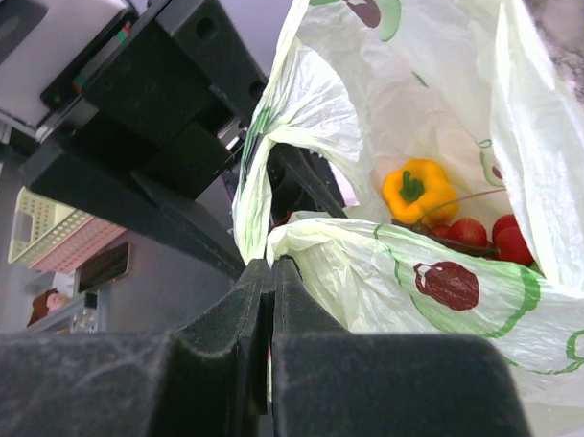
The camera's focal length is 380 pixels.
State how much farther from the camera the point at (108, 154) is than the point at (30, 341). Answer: 5.2 inches
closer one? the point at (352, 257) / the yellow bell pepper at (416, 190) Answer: the point at (352, 257)
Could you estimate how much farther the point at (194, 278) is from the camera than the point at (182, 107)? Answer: 18.1 inches
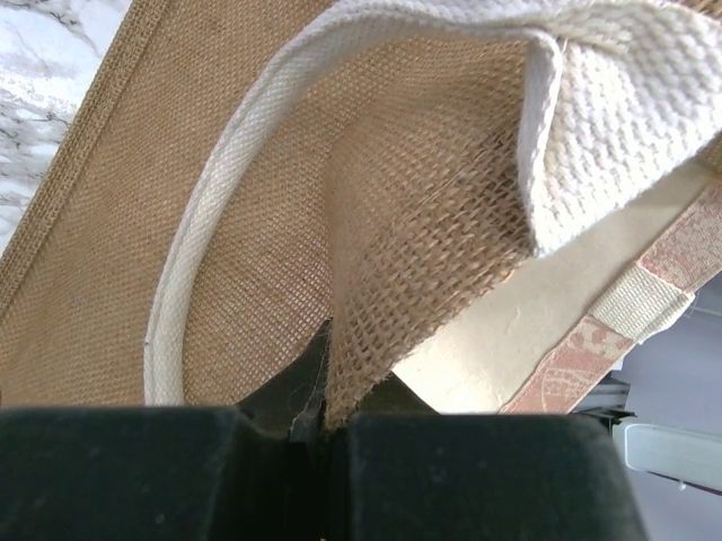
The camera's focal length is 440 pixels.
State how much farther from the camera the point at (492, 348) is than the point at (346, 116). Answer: 4.3 inches
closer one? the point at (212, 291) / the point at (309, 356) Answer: the point at (309, 356)
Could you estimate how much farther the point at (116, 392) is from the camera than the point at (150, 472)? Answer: 5.2 inches
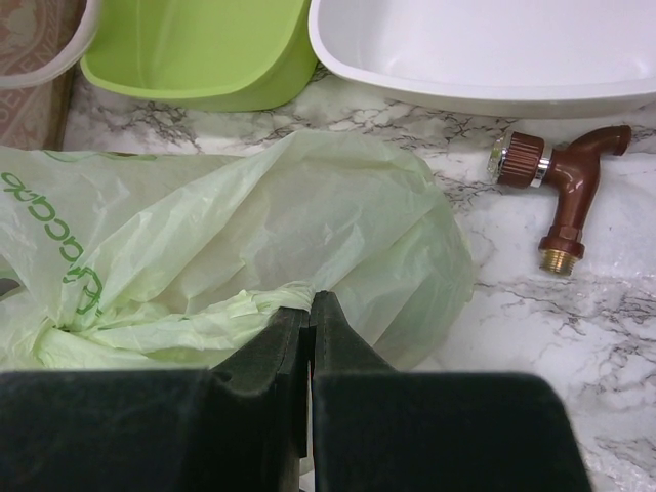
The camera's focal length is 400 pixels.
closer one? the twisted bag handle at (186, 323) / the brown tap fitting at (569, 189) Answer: the twisted bag handle
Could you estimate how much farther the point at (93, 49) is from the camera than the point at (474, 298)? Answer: 4.9 inches
